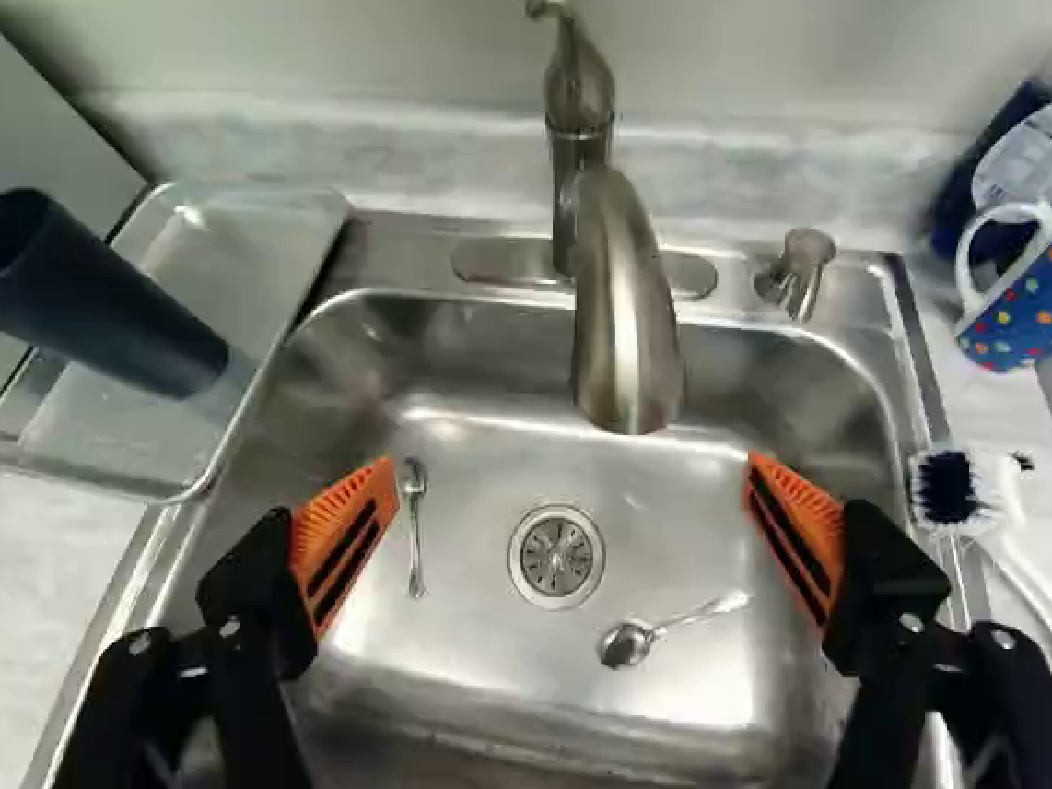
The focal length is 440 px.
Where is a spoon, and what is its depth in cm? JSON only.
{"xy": [625, 646], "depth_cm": 47.4}
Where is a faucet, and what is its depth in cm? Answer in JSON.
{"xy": [629, 369], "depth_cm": 17.7}
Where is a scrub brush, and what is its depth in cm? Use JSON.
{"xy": [964, 494], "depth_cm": 28.6}
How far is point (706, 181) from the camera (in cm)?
42.0
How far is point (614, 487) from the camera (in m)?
0.547
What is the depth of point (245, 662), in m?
0.095
